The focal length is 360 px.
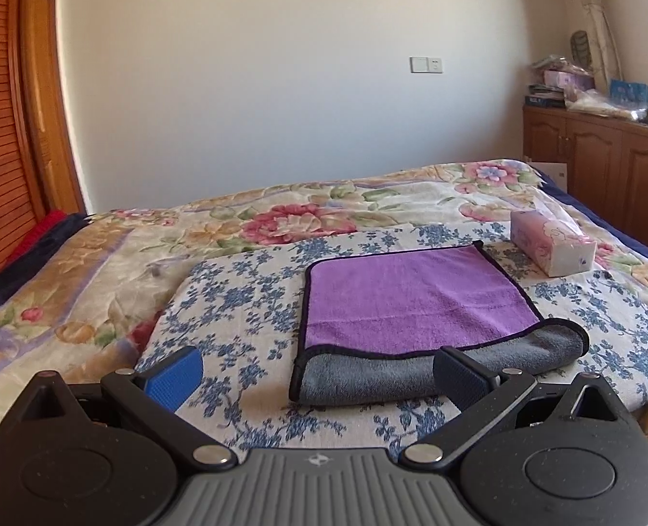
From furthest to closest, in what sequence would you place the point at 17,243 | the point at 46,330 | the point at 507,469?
the point at 17,243
the point at 46,330
the point at 507,469

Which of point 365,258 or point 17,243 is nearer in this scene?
point 365,258

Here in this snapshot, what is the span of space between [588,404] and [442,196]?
2.903ft

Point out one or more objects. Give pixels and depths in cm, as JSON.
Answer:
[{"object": "blue-flowered cloth", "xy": [240, 289], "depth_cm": 53.2}, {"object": "purple towel", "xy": [408, 299], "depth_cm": 44.9}, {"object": "floral quilt", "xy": [76, 260], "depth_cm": 65.5}, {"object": "pink tissue box", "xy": [553, 246], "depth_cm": 44.0}]

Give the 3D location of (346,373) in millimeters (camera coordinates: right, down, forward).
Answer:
(20, 97, 306)

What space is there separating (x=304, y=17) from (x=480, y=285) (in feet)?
5.284

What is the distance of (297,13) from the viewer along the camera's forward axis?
4.719ft

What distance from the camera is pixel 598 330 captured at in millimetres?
335

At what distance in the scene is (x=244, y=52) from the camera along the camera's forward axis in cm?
150.5

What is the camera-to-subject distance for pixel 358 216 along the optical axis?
0.850m

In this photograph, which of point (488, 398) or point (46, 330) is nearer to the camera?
point (488, 398)

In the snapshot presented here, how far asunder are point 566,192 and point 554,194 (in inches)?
30.83

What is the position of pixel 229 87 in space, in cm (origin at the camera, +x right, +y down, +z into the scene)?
(-46.5, -86.9, 157.6)

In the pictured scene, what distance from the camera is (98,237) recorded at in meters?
0.774

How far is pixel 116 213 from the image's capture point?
967mm

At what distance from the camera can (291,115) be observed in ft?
5.468

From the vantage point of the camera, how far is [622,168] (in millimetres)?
1033

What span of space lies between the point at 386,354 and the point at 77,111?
6.799 ft
